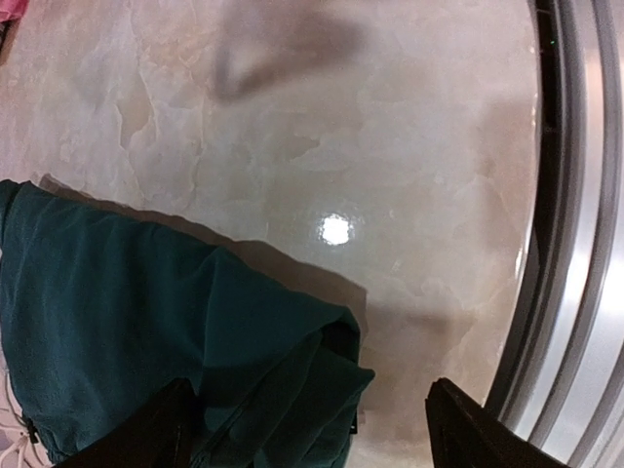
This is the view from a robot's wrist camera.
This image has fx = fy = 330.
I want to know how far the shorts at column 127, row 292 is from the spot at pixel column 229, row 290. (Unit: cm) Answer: 4.7 cm.
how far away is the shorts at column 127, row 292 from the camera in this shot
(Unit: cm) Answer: 12.0 cm.
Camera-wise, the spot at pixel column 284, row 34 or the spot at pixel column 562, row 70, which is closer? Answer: The spot at pixel column 562, row 70.
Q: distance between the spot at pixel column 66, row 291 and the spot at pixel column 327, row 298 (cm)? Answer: 11.9 cm.
